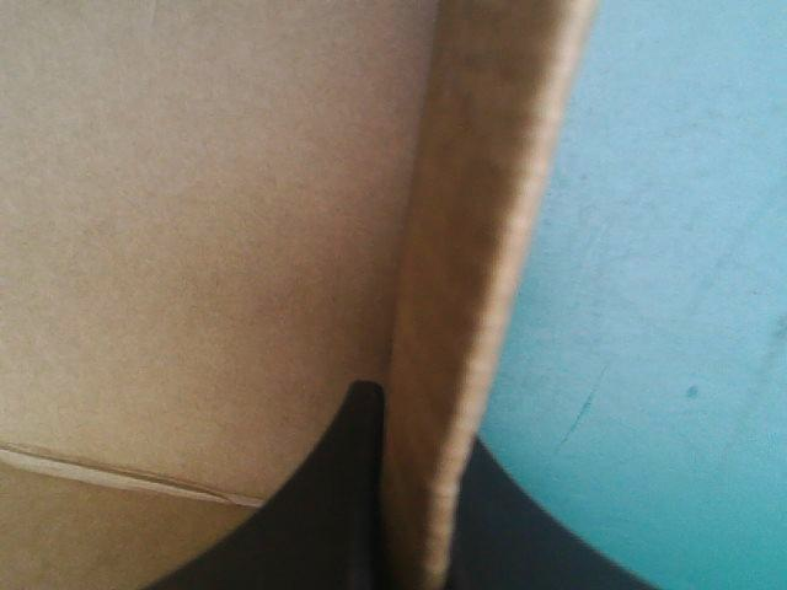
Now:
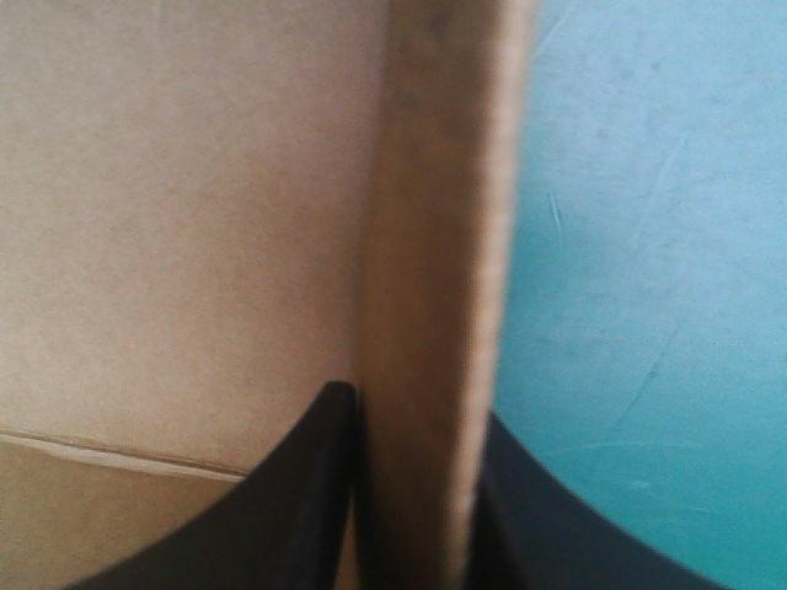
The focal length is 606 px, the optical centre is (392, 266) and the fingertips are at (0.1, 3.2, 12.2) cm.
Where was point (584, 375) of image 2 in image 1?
[535, 404]
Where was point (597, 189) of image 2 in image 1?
[544, 262]
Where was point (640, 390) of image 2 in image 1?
[577, 417]
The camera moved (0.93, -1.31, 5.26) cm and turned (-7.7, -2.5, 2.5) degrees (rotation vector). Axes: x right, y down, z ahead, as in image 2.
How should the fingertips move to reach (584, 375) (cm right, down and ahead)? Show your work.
Same point in image 1: (535, 404)
Lens distortion: small
Without the rotation = (535, 404) rotated by (7.7, 2.5, -2.5) degrees = (564, 315)
Shift in y = 315 - 375 = -60 px
Pixels from centre = 315 - 266 = 49 px
Depth = (focal length · move down - pixels from centre · move ahead) / shift = (606 · (-1.31) - 49 · 5.26) / (-60) = (-793.86 - 257.74) / (-60) = -1051.6 / (-60) = 17.5 cm
Right of the camera = (x - centre x) · depth / focal length = (584 - 392) · 17.5 / 606 = 5.5 cm
Down from the camera = (y - centre y) · depth / focal length = (375 - 266) · 17.5 / 606 = 3.1 cm
From the fingertips = (right, down, depth) - fingertips = (5.5, 3.1, 17.5) - (0.1, 3.2, 12.2) = (5.4, -0.1, 5.3) cm
Between the fingers? no
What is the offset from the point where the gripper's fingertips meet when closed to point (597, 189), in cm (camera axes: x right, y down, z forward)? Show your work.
Same point in image 1: (544, 262)
Lens distortion: small
Without the rotation = (544, 262) rotated by (7.7, 2.5, -2.5) degrees = (572, 172)
Shift in x = 572 - 597 = -25 px
Pixels from centre = 572 - 392 = 180 px
Depth = (focal length · move right - pixels from centre · move ahead) / shift = (606 · 0.93 - 180 · 5.26) / (-25) = (563.58 - 946.8) / (-25) = -383.22 / (-25) = 15.3 cm
Right of the camera = (x - centre x) · depth / focal length = (597 - 392) · 15.3 / 606 = 5.2 cm
Down from the camera = (y - centre y) · depth / focal length = (189 - 266) · 15.3 / 606 = -1.9 cm
From the fingertips = (right, down, depth) - fingertips = (5.2, -1.9, 15.3) - (0.1, 3.2, 12.2) = (5.1, -5.1, 3.1) cm
Between the fingers? no
